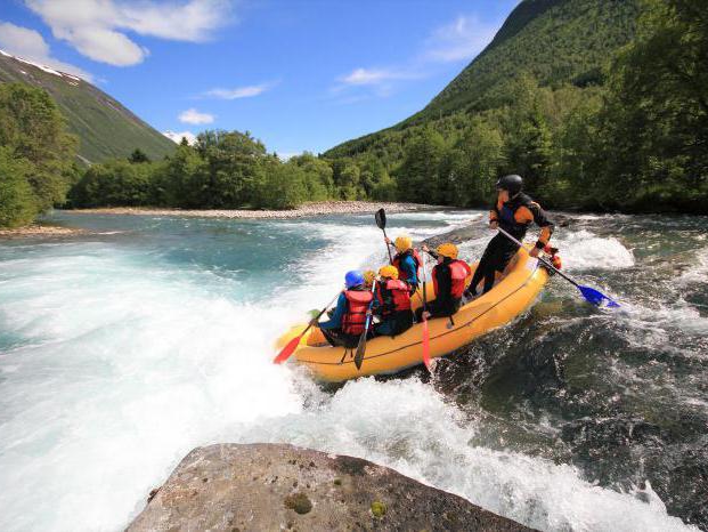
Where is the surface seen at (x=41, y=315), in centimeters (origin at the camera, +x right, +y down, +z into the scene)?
(-656, 104, 845)

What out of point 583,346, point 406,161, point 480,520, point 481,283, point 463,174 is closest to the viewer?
point 480,520

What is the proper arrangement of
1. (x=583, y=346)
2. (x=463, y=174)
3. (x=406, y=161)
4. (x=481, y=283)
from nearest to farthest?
(x=583, y=346)
(x=481, y=283)
(x=463, y=174)
(x=406, y=161)

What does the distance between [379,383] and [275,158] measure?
1983 inches

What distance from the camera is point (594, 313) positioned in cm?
517

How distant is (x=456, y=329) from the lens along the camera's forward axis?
495cm

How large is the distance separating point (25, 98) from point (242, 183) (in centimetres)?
2259

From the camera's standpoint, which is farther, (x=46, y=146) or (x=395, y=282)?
(x=46, y=146)

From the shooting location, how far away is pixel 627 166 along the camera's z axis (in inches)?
685

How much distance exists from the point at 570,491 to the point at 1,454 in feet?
17.4

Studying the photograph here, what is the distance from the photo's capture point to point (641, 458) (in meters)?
2.89

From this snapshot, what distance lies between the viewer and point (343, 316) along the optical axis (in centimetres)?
514

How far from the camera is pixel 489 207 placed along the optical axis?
133 ft

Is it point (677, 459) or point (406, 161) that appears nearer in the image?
point (677, 459)

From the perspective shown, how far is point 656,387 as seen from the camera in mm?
3569

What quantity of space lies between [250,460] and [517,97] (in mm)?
56651

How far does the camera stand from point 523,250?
587 centimetres

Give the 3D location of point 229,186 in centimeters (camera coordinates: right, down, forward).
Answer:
(-1581, -1014, 5038)

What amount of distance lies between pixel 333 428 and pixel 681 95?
61.9 ft

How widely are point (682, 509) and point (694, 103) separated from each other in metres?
18.4

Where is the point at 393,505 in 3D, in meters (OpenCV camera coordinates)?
(0.26, 1.56, 2.53)

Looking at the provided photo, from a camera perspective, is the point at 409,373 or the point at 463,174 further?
the point at 463,174

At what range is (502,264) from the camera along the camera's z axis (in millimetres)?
6034
